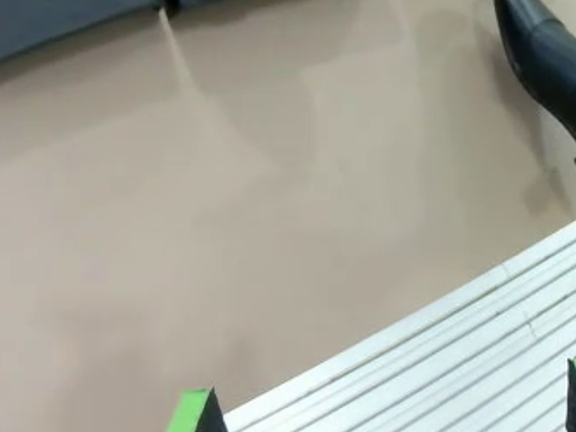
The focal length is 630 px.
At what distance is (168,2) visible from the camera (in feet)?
1.803

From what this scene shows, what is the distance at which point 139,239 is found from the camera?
536 mm

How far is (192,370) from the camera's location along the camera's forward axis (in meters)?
0.530

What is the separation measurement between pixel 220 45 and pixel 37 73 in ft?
0.569

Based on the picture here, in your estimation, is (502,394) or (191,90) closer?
(191,90)

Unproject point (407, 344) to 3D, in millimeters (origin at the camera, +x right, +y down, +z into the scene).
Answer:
(138, 152, 717)

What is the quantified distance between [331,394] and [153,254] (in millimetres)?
282

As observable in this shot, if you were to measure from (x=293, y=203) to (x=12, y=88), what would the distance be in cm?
27.9

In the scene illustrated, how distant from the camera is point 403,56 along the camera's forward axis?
613mm

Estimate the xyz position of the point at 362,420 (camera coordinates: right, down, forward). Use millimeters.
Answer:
(81, 236, 694)

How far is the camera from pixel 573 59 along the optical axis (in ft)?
1.791

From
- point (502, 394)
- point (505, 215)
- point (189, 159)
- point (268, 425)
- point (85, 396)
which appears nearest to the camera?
point (85, 396)

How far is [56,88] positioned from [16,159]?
7.3 centimetres

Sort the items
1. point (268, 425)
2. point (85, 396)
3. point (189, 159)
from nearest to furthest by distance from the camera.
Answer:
point (85, 396), point (189, 159), point (268, 425)

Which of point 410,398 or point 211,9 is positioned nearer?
point 211,9

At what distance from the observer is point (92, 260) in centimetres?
52.5

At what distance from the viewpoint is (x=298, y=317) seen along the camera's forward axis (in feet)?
1.824

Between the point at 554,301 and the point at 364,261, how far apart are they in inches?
13.46

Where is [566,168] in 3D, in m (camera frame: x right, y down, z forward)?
(0.303, -0.053, 0.639)

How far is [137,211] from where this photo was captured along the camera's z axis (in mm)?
539

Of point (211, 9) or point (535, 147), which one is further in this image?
point (535, 147)

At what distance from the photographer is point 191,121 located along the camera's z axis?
0.559 meters

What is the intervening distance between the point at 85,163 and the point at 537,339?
0.580 meters
